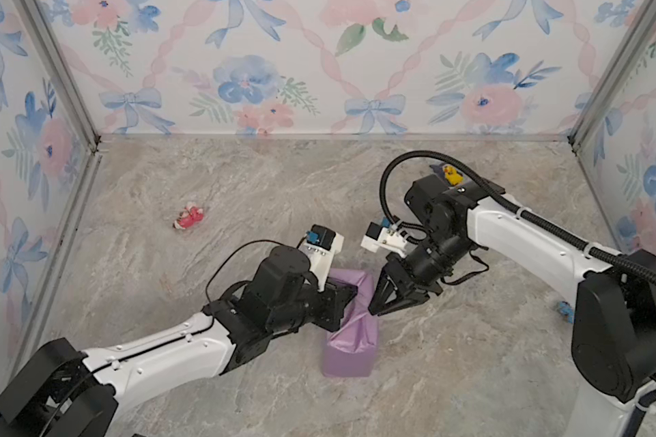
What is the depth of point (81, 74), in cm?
113.8
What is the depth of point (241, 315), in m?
0.655
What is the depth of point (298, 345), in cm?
91.5
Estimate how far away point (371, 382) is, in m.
0.876
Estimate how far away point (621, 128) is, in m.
1.144
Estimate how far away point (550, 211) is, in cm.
112.0
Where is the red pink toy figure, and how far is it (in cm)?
(190, 215), 106.2 cm
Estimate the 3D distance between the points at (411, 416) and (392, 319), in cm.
17.3
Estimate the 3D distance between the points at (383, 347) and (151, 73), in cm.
76.5
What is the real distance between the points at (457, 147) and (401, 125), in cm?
14.3
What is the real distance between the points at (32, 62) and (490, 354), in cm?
106.8
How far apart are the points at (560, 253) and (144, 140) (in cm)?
98.2
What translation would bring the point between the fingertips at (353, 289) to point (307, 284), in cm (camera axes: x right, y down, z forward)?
-7.6, -2.3, -7.5
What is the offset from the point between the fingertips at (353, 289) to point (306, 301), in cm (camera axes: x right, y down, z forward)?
-7.8, -0.4, -10.9
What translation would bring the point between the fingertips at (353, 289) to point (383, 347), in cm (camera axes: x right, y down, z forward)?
6.0, 11.9, 7.8
